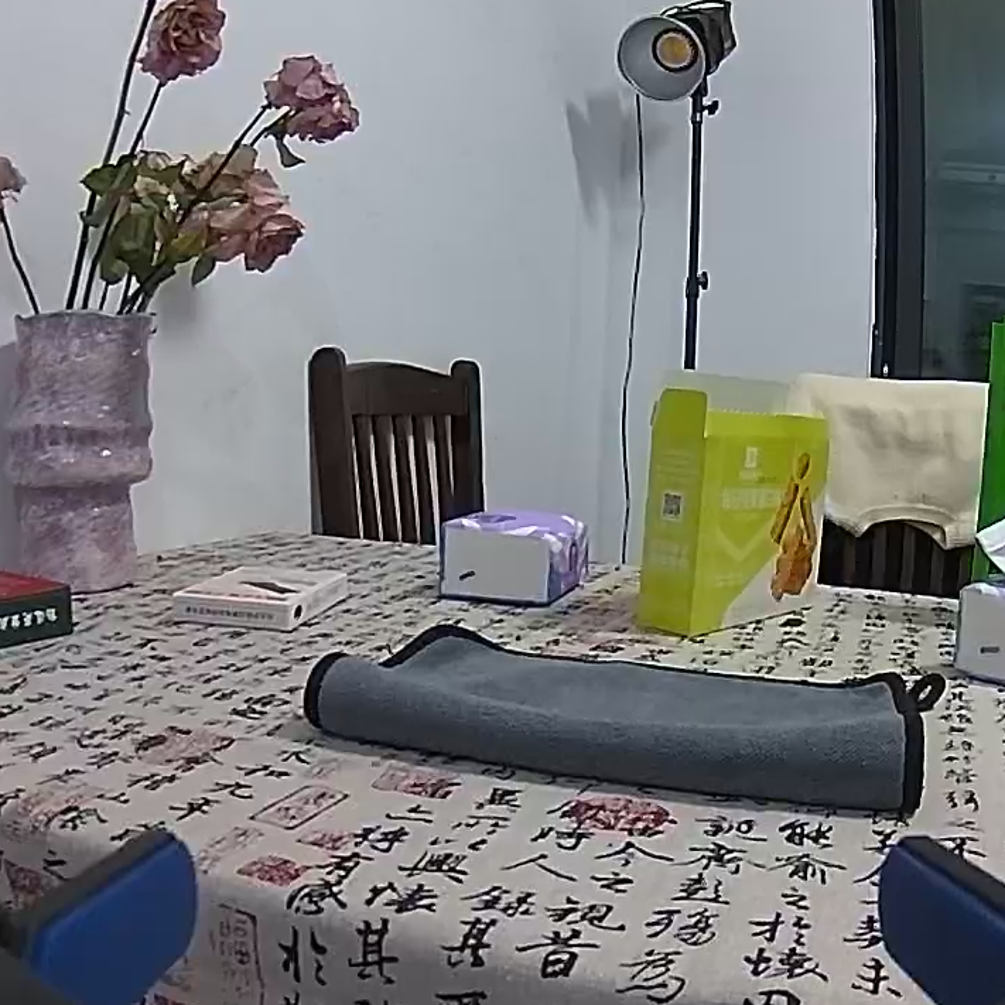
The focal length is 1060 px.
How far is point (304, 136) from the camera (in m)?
0.982
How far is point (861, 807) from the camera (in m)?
0.441
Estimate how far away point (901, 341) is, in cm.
225.7
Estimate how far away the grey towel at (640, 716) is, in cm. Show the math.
Actual size ≈ 29.0 cm
Opposite edges: (307, 683), (921, 745)
Apparent size = √((921 − 307)² + (745 − 683)²) = 617 px
Depth = focal length × actual size ÷ apparent size = 1060 × 29.0 ÷ 617 = 49.8 cm
